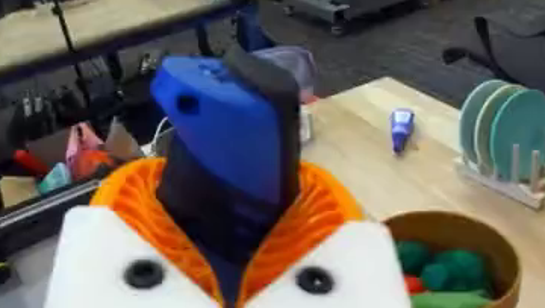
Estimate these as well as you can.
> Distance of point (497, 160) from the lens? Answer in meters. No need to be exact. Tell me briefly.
In this image, the depth of point (497, 160) is roughly 0.72 meters.
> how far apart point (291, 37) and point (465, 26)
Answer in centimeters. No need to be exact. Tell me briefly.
The 3D distance between point (291, 37) and point (465, 26) comes to 111 centimeters.
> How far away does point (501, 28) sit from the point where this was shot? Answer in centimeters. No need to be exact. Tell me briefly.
Relative to the camera, point (501, 28) sits at a depth of 178 centimeters.
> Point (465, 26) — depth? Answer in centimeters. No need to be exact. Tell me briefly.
Point (465, 26) appears at a camera distance of 356 centimeters.
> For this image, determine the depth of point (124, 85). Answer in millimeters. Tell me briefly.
From where the picture was taken, point (124, 85) is about 2988 millimeters away.
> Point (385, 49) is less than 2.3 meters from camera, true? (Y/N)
N.
